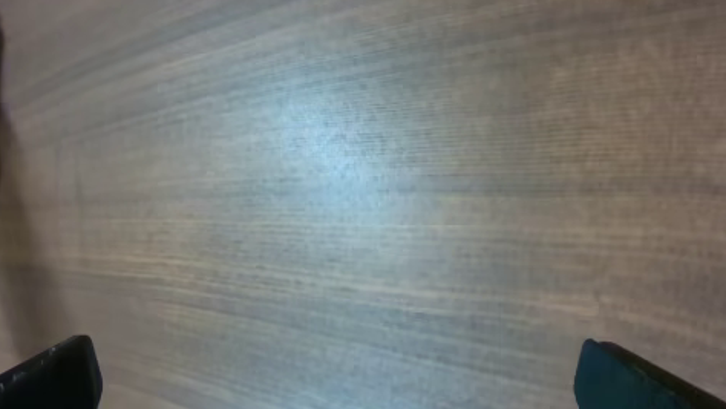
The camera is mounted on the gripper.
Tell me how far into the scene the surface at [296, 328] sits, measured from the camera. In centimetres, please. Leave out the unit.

25.7

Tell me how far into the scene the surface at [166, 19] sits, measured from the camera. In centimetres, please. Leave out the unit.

31.2

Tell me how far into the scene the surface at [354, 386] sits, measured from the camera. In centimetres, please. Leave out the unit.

23.8

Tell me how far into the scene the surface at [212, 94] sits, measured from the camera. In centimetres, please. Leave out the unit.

28.9

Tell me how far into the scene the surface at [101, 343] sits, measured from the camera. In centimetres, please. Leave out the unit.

36.4

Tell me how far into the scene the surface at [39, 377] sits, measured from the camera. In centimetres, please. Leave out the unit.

7.5

